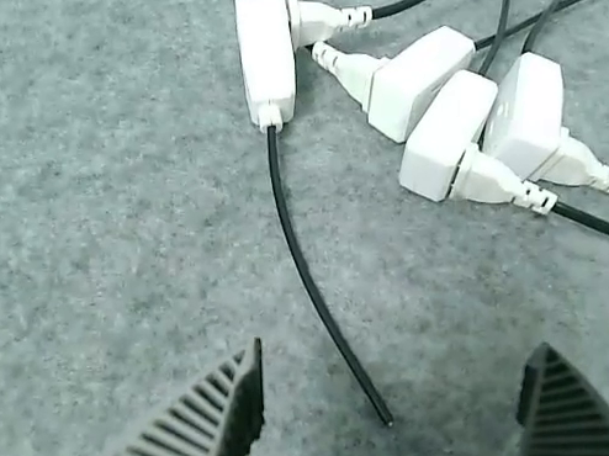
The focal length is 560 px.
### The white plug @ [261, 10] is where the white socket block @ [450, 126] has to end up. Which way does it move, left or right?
left

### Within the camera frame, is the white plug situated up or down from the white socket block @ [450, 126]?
up

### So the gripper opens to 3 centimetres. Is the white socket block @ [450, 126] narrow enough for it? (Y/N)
Y

